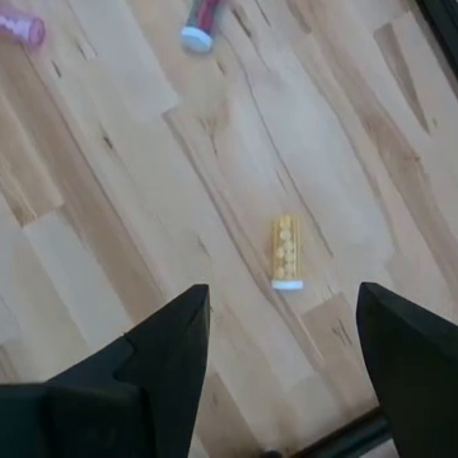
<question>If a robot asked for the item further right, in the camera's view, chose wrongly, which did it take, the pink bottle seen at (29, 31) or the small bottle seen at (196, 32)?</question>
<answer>the pink bottle</answer>
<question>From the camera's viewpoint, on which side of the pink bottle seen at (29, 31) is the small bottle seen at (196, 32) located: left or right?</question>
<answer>right</answer>
